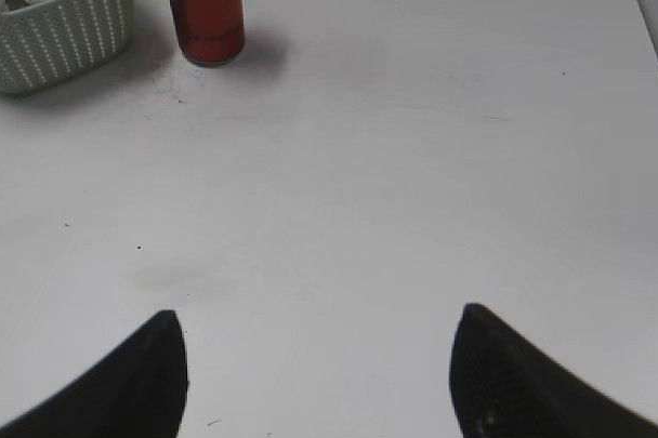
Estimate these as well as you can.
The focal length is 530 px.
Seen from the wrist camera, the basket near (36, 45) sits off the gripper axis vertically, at 42 millimeters up.
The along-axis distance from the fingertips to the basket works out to 302 millimeters.
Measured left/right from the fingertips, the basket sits 194 millimeters left.
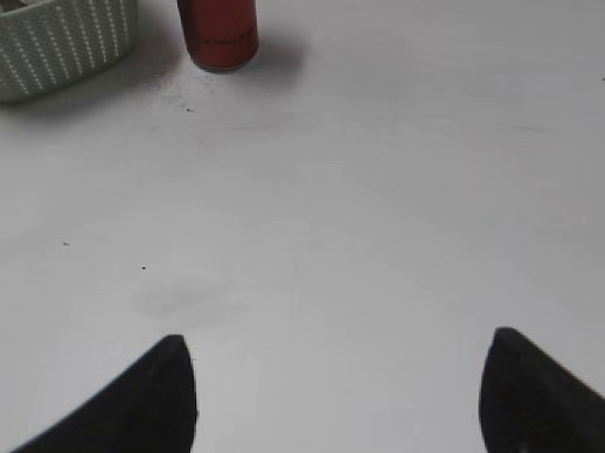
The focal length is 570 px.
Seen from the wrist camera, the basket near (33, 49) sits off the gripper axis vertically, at 42 millimeters up.
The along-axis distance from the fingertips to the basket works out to 301 millimeters.
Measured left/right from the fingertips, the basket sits 194 millimeters left.
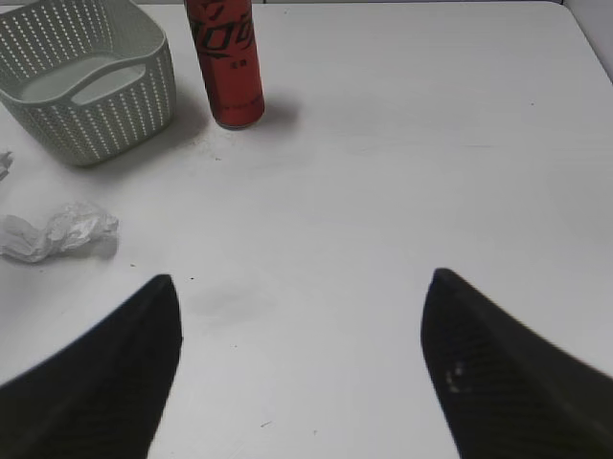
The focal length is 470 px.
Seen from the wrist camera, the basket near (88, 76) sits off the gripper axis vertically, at 15 millimeters up.
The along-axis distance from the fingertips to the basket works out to 294 millimeters.
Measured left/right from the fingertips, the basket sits 166 millimeters left.
